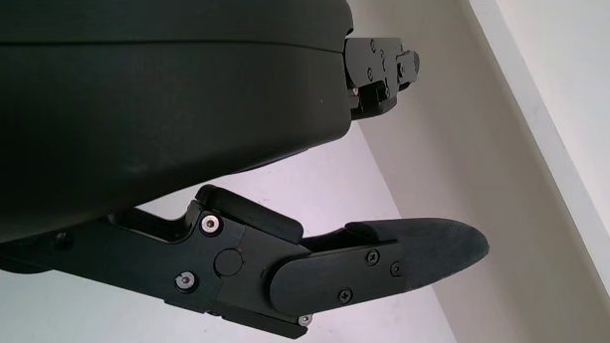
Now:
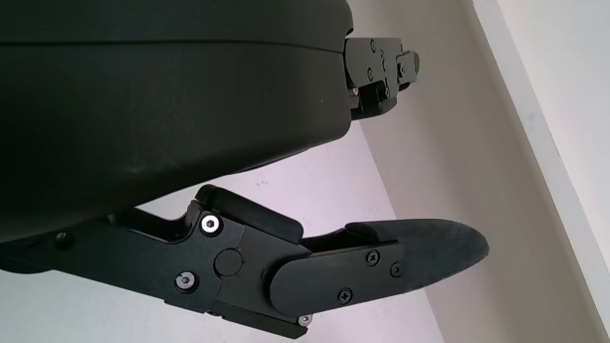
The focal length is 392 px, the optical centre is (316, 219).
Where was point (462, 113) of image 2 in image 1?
[463, 112]
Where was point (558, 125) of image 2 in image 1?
[563, 118]
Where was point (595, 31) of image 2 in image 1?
[597, 19]
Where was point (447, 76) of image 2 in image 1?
[446, 74]
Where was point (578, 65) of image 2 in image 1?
[581, 55]
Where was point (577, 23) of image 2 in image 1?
[577, 12]
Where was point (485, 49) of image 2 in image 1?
[483, 45]
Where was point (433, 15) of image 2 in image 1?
[429, 13]
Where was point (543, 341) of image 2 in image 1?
[559, 338]
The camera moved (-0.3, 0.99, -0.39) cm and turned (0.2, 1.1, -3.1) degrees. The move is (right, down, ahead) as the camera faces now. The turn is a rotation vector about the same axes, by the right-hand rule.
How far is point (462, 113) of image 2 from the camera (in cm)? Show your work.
Match in image 1: (463, 112)
Lens distortion: small
Corrected for the turn = (463, 112) rotated by (-0.2, -1.1, 3.1) degrees = (460, 122)
Disparity in y = 122 - 113 = 9 px, too small to triangulate
Estimated depth: about 42.4 cm
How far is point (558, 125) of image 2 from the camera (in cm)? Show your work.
Match in image 1: (563, 118)
Lens distortion: small
Corrected for the turn = (563, 118) rotated by (-0.2, -1.1, 3.1) degrees = (557, 134)
Disparity in y = 134 - 125 = 9 px, too small to triangulate
Estimated depth: about 40.4 cm
